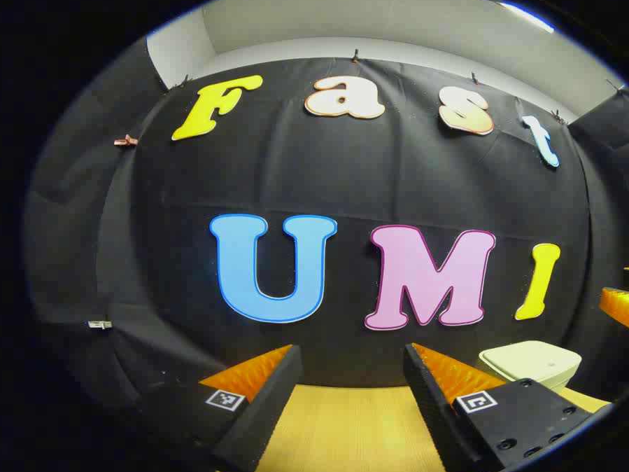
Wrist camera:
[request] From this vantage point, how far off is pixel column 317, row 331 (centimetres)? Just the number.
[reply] 54
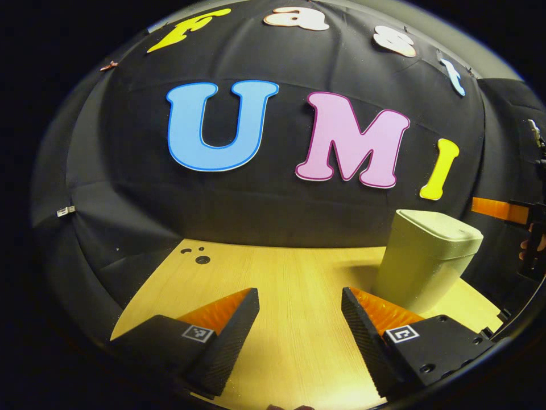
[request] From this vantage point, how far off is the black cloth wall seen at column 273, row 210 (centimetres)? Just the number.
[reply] 59
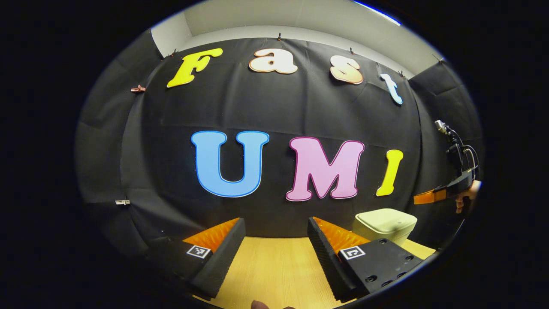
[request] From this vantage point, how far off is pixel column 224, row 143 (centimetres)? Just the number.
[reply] 52
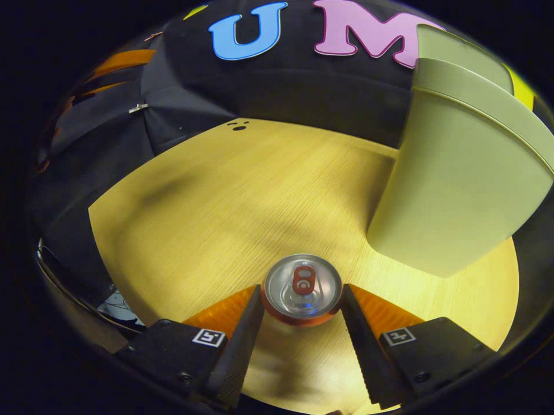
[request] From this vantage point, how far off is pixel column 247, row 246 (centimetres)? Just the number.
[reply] 25
